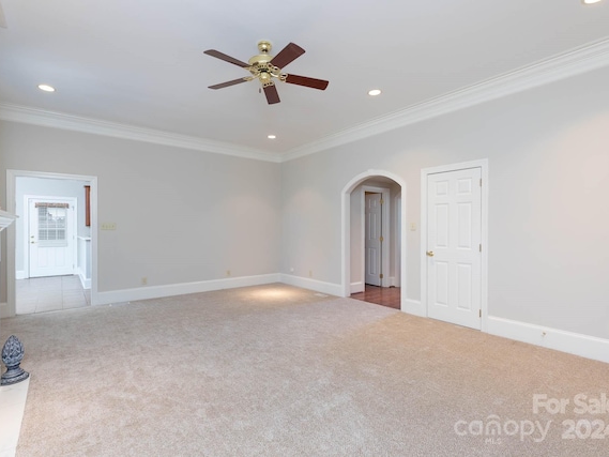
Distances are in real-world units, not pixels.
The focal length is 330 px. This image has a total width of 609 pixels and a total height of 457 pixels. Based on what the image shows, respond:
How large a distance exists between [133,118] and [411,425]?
5.32 meters

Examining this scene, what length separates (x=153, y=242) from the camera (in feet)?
18.9

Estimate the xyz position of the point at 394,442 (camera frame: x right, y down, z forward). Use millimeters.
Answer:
(530, 1264, 1953)

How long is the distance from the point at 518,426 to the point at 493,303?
2036mm

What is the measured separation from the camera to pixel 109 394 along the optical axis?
8.18 feet

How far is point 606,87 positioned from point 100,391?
16.9ft

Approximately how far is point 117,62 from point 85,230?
19.3 ft

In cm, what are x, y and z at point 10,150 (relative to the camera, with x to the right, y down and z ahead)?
(-416, -110, 461)

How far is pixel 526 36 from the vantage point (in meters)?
2.95

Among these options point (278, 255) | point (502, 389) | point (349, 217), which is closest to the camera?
point (502, 389)

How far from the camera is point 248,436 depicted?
6.59 feet

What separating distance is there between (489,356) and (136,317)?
434 centimetres

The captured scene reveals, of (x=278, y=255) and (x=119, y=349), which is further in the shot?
(x=278, y=255)

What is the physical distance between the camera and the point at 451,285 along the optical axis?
4351 mm

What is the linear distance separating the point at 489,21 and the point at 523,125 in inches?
55.1

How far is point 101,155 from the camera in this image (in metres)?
5.29

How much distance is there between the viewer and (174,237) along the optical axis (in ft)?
19.7

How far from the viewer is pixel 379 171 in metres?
5.21

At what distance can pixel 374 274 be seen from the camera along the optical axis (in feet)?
24.1

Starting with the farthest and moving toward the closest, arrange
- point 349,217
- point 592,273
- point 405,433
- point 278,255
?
point 278,255 > point 349,217 > point 592,273 > point 405,433

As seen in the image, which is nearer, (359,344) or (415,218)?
(359,344)

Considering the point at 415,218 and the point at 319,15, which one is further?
the point at 415,218

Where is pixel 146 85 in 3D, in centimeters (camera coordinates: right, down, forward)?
(-186, -168, 385)
